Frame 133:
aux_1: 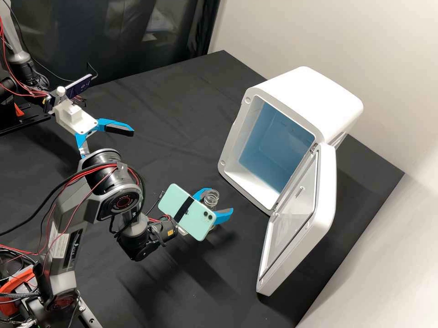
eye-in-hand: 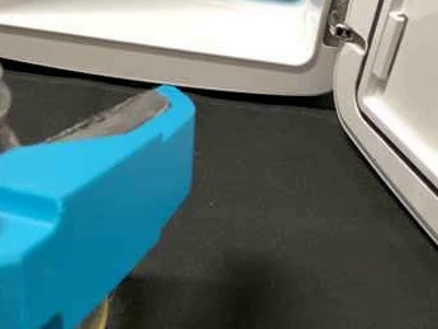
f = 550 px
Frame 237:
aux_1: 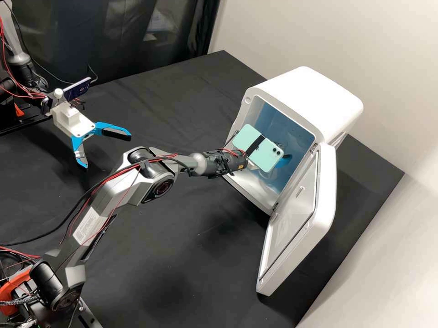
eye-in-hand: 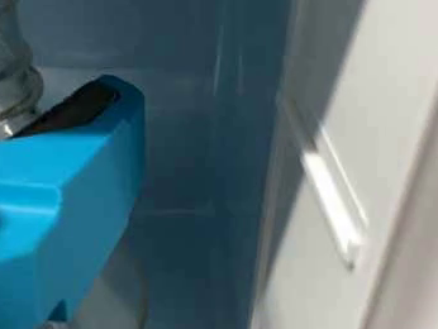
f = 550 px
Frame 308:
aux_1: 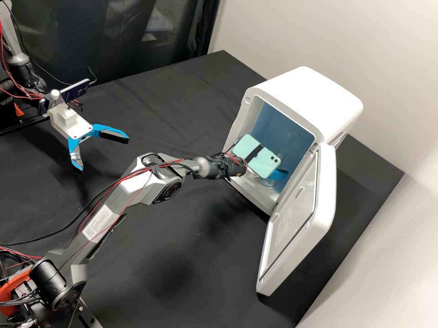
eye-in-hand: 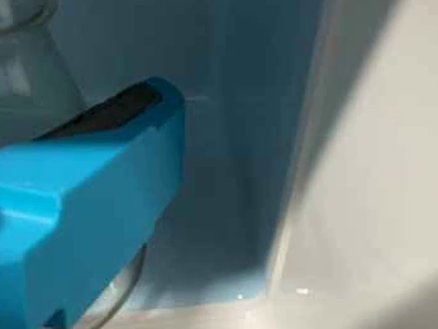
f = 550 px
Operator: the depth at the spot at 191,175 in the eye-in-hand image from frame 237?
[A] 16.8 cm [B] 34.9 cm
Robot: [B]
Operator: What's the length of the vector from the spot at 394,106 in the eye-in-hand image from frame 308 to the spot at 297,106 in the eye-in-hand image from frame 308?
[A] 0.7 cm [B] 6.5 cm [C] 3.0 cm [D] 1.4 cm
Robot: [B]
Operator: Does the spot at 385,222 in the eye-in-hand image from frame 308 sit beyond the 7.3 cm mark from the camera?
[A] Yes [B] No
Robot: [A]
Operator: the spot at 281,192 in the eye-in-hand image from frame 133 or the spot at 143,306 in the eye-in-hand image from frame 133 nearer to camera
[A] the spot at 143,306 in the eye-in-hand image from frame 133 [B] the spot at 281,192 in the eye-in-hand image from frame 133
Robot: [A]
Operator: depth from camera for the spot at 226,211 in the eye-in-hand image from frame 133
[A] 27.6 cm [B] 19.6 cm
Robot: [A]
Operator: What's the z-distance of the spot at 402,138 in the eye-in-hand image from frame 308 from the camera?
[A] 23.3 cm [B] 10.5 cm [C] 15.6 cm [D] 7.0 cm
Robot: [B]
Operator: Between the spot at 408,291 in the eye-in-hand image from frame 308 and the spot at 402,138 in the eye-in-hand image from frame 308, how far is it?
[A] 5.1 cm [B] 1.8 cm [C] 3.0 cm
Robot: [C]
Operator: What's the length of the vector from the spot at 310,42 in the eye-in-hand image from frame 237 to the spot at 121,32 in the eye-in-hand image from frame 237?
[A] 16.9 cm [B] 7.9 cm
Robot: [A]
